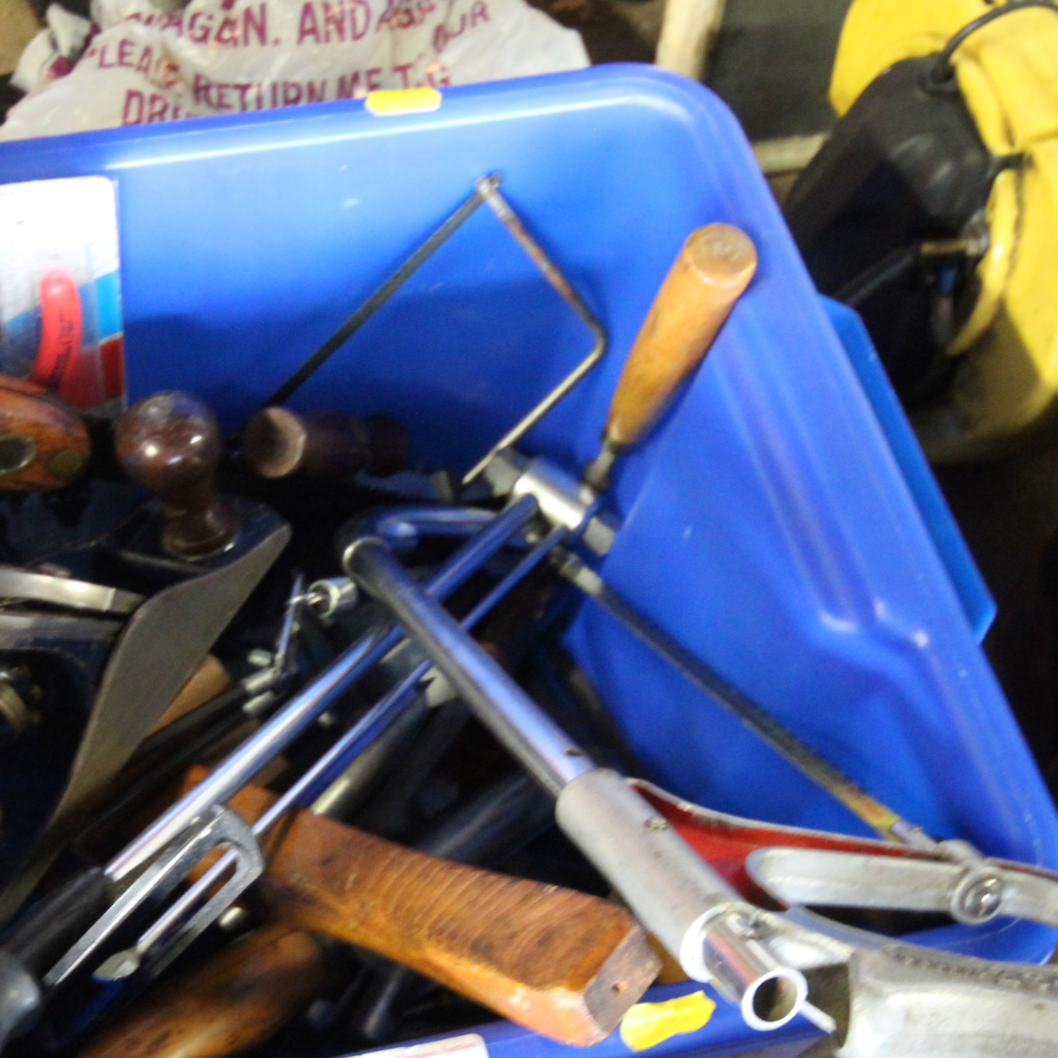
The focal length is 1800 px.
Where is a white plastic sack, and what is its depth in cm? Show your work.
Location: (284, 26)
Edge pixels: (19, 61), (578, 35)
Size in pixels = √((578 − 19)² + (61 − 35)²) = 560 px
Physical size ≈ 26.9 cm
Depth = focal length × physical size ÷ size in pixels = 1800 × 26.9 ÷ 560 = 86.5 cm
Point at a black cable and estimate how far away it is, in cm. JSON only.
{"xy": [1000, 13], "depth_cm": 75.6}
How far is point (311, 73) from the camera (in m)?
0.87
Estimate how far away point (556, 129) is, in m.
0.64
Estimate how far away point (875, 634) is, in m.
0.56
